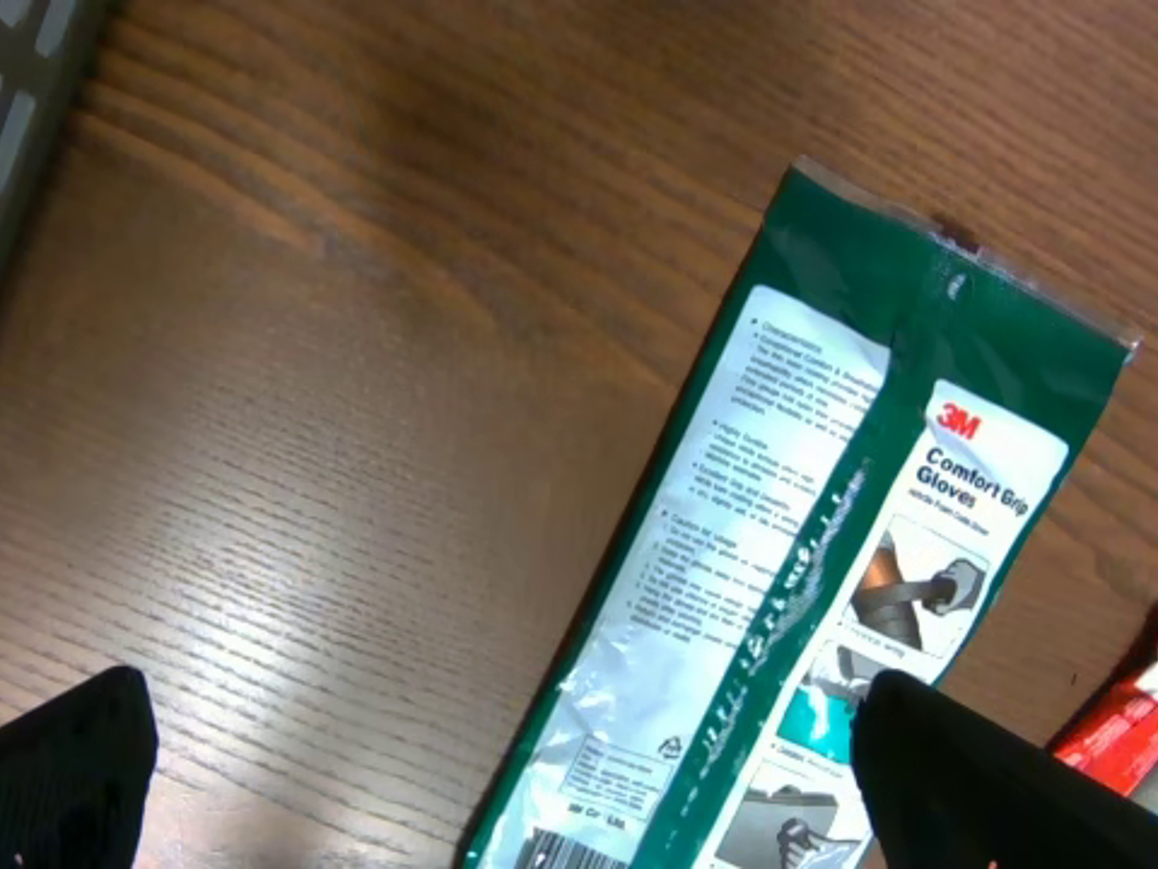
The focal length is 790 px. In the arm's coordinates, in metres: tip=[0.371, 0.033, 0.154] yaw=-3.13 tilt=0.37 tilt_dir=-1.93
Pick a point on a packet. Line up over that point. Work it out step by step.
Packet: pixel (886, 411)
Where the gripper would land: (425, 484)
Gap right in the image ≈ 0.148 m
Gap up in the image ≈ 0.025 m
Image right, in the arm's axes = (cos(yaw), sin(yaw)) = (cos(-3.13), sin(-3.13)) = (-1.000, -0.012)
Image up, in the arm's axes = (-sin(yaw), cos(yaw)) = (0.012, -1.000)
Move = gap right · image right + gap up · image up = 0.148 · (-1.000, -0.012) + 0.025 · (0.012, -1.000) = (-0.148, -0.027) m
Target = tip + move = (0.371, 0.033) + (-0.148, -0.027) = (0.223, 0.006) m
Length of the move = √((-0.148)² + (-0.027)²) = 0.150 m
Lined up already (within 0.02 m)? 0.150 ≥ 0.02, so no
